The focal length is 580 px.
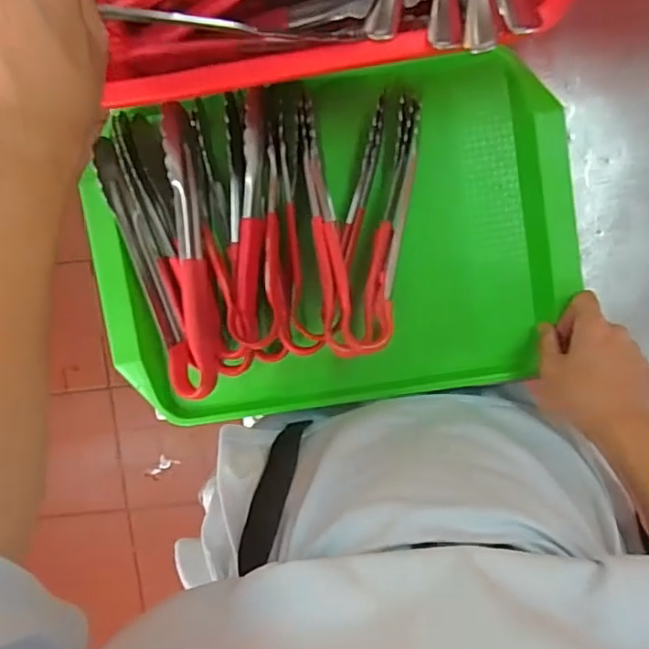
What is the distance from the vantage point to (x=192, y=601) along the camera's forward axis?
28.6 cm

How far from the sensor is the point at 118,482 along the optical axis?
1.40 metres

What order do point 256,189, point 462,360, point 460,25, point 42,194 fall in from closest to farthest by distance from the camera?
point 42,194
point 460,25
point 256,189
point 462,360

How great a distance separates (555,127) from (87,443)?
1.24 m

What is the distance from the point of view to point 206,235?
48.6 centimetres

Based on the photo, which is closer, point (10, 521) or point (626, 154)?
point (10, 521)

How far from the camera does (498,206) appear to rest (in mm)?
523

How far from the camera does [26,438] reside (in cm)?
30.7

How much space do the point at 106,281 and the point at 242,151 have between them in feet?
0.56

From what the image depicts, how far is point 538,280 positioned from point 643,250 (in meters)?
0.11

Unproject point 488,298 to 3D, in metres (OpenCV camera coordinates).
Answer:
(0.153, -0.024, 0.535)

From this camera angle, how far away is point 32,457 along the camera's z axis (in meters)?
0.31

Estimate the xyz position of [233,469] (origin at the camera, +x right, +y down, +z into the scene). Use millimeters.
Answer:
(-73, 118, 470)

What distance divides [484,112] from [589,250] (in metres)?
0.16

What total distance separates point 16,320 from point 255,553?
0.658 ft

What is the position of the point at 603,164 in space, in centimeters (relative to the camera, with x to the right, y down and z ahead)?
(25.5, -14.5, 52.3)

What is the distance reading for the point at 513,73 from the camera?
49.7 centimetres

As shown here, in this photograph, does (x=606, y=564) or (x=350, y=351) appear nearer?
(x=606, y=564)

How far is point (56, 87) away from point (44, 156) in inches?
1.53

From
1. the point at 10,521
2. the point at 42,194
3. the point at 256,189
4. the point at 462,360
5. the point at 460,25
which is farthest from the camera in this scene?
the point at 462,360

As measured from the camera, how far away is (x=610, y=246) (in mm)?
541

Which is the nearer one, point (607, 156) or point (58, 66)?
point (58, 66)

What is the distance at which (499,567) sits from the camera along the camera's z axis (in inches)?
11.66
